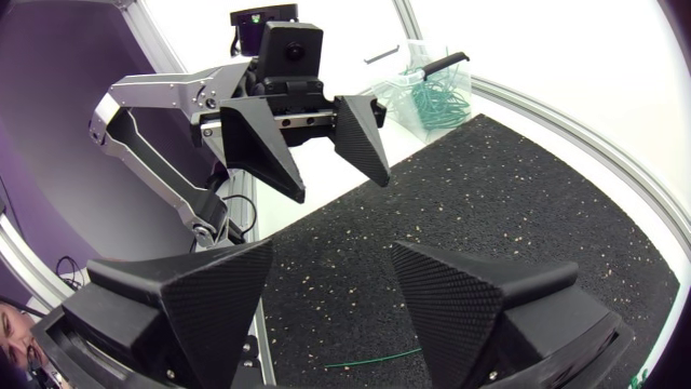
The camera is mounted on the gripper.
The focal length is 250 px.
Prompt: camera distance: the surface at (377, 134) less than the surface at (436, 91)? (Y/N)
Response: Y

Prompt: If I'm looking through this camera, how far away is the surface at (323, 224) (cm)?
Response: 45.9 centimetres

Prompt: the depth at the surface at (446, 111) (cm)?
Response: 47.9 centimetres

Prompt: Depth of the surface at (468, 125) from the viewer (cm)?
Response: 47.7 centimetres

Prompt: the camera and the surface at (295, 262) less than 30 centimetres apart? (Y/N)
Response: N

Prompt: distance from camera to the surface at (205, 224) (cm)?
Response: 38.0 centimetres

